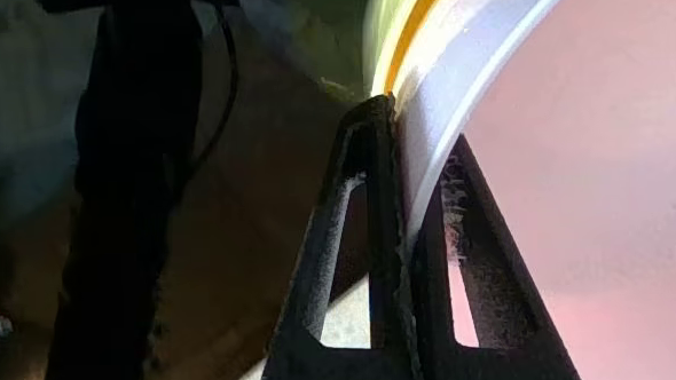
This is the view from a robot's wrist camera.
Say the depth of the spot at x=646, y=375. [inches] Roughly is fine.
6
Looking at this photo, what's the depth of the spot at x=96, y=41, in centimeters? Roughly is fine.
16
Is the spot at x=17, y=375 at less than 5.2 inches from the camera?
No
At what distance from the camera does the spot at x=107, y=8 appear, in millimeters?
156
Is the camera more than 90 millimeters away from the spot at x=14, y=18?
Yes
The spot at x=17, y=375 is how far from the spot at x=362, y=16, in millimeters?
136
